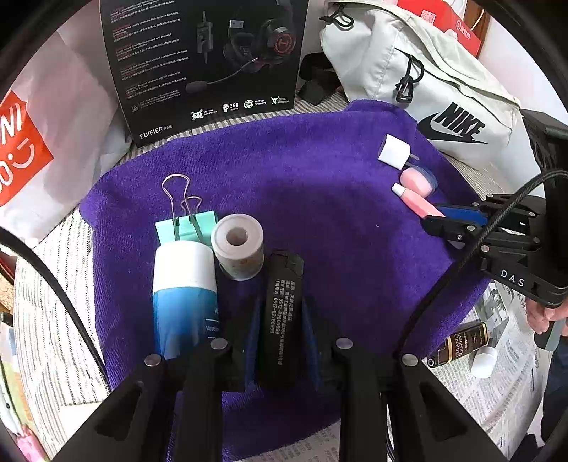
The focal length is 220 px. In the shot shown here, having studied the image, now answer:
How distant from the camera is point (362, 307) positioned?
0.429ft

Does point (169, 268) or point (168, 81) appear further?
point (168, 81)

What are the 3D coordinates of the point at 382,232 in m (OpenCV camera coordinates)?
(0.081, -0.011, 0.160)

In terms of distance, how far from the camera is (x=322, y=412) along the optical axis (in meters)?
0.09

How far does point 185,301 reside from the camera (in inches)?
3.65

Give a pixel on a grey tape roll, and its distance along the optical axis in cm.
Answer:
(238, 245), 12.3 cm

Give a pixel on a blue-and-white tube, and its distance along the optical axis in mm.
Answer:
[185,295], 94 mm

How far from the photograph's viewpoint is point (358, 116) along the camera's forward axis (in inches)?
7.66

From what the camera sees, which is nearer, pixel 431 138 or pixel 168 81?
pixel 168 81

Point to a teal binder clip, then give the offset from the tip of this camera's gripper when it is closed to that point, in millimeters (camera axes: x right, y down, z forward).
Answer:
(186,227), offset (-59, -47, -2)

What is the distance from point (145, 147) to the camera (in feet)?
0.66

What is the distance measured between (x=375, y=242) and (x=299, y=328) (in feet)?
0.29

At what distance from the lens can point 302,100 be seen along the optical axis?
0.904 ft

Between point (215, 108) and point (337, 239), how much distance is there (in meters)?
0.20

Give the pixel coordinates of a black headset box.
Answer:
(209, 60)

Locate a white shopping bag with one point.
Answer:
(42, 135)

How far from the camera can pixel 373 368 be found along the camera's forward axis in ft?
0.20

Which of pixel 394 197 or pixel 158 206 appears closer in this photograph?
pixel 158 206

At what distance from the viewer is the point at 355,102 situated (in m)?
0.21

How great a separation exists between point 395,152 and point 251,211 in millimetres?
157

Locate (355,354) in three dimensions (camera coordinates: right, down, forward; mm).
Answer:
(28, 40, 70)

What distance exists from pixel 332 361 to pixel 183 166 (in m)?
0.17

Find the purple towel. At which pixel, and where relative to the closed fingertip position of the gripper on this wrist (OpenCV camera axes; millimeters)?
[302,185], offset (18, -86, 45)
